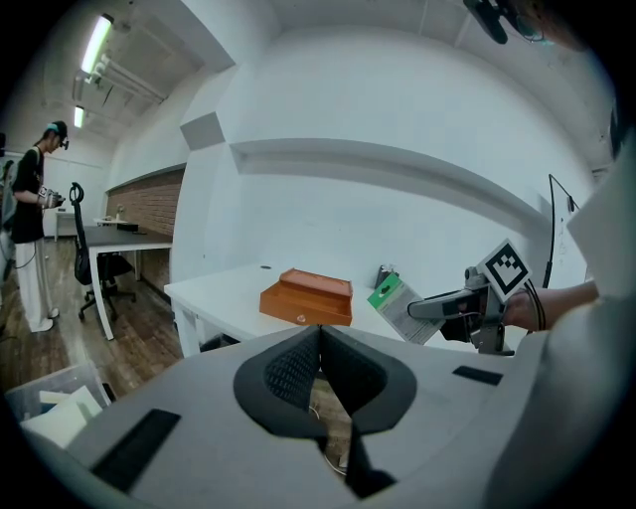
The estimated depth of the point at (304, 375) from the camera is 84 millimetres.
Of the point at (224, 371) and the point at (444, 320), the camera is closer to the point at (224, 371).
Measured from the camera, the point at (404, 315) is 216 millimetres away.
From where the picture was taken, the point at (362, 379) is about 66 millimetres away.
Going straight from the point at (444, 320) to the point at (404, 315) covers 65 millimetres.
